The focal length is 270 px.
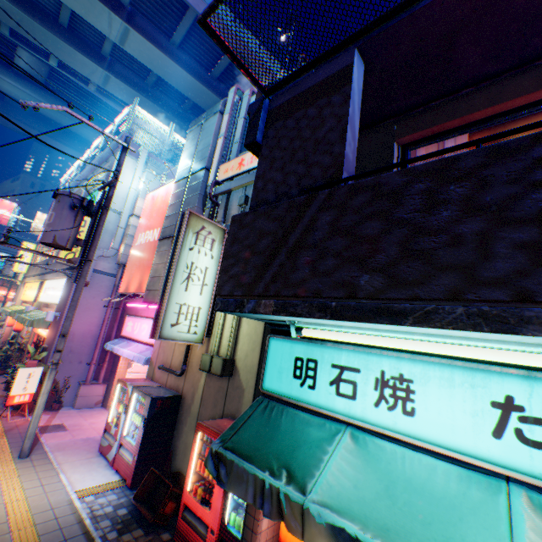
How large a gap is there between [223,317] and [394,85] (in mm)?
6099

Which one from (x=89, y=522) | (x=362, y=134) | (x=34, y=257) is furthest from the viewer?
(x=34, y=257)

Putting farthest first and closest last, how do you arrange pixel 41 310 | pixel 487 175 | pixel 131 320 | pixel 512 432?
pixel 41 310 > pixel 131 320 > pixel 512 432 > pixel 487 175

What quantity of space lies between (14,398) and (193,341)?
754 cm

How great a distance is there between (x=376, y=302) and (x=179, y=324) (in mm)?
5811

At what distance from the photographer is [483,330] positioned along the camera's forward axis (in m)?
1.56

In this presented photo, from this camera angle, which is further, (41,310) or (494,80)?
(41,310)

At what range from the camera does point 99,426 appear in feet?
32.2

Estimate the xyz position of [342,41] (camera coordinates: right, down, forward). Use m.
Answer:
(0.79, -2.54, 3.01)

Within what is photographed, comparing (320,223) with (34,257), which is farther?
(34,257)

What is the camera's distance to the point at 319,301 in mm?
2314

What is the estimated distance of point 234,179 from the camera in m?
9.21

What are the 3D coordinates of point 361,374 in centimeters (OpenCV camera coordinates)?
(96, 111, 289)

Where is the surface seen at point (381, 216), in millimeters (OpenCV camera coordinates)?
(876, -433, 2148)

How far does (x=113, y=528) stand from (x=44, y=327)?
10136 millimetres

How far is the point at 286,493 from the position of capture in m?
2.33

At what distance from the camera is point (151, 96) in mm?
24828

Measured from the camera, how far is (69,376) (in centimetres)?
1139

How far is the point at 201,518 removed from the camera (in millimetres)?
4984

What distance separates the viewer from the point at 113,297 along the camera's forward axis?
11.9 metres

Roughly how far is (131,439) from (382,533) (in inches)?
296

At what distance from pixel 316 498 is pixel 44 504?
6.72m

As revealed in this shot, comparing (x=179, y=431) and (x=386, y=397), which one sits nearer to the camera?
(x=386, y=397)
